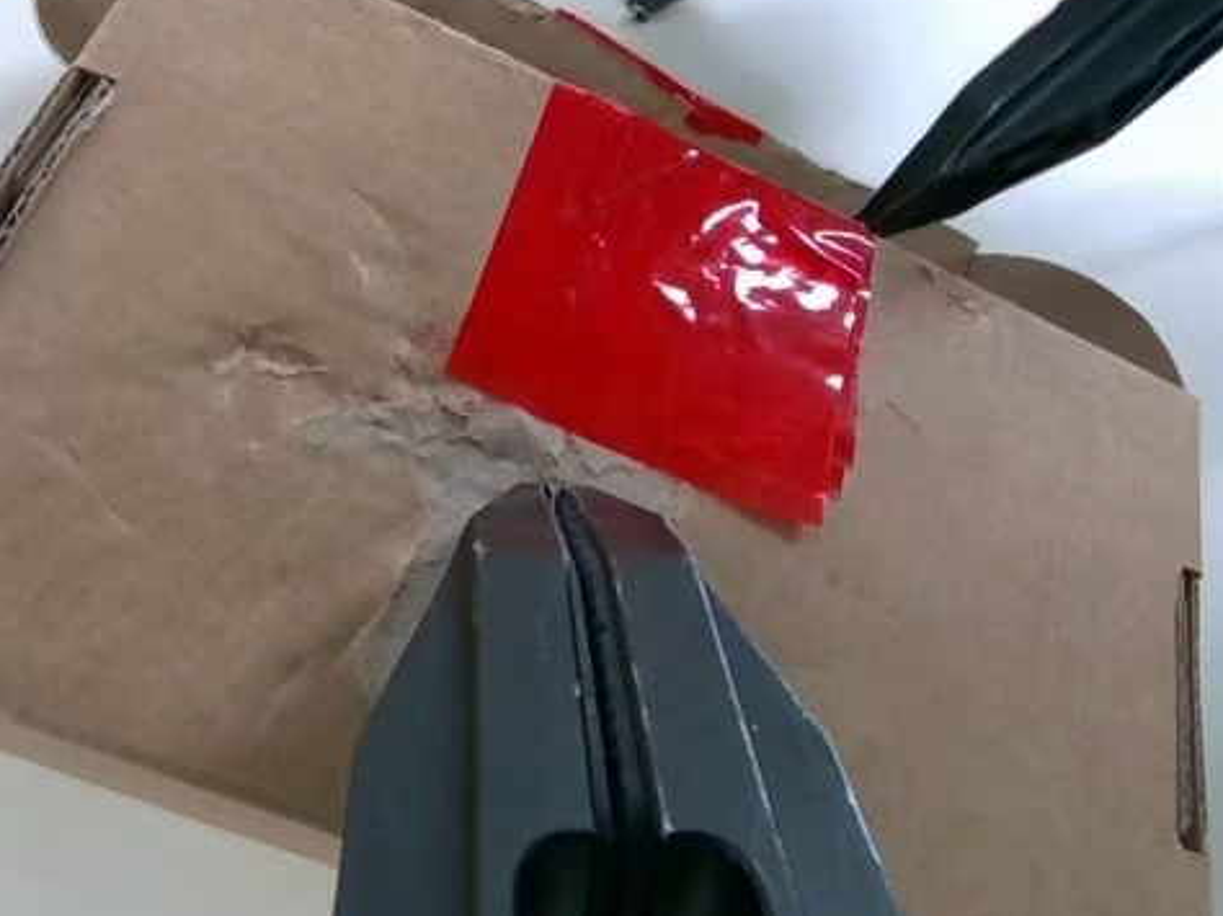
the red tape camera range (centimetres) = 12.1
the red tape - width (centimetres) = 4.8
